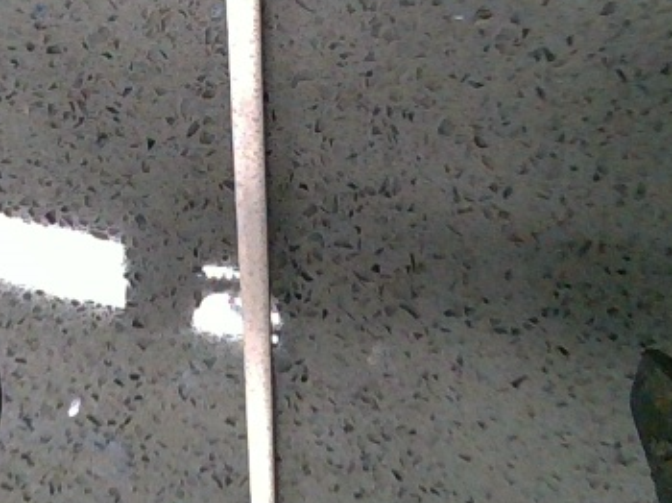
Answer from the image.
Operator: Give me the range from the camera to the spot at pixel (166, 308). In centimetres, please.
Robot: The distance between the lens and the spot at pixel (166, 308) is 16.2 cm.
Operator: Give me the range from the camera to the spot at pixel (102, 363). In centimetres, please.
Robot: The distance between the lens and the spot at pixel (102, 363) is 16.5 cm.
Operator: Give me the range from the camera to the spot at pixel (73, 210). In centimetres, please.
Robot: The distance between the lens and the spot at pixel (73, 210) is 15.7 cm.
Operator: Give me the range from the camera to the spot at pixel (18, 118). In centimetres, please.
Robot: The distance between the lens and the spot at pixel (18, 118) is 15.3 cm.
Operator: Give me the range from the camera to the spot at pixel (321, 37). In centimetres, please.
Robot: The distance between the lens and the spot at pixel (321, 37) is 15.0 cm.
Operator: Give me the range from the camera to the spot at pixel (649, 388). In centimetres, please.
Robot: The distance between the lens and the spot at pixel (649, 388) is 10.3 cm.
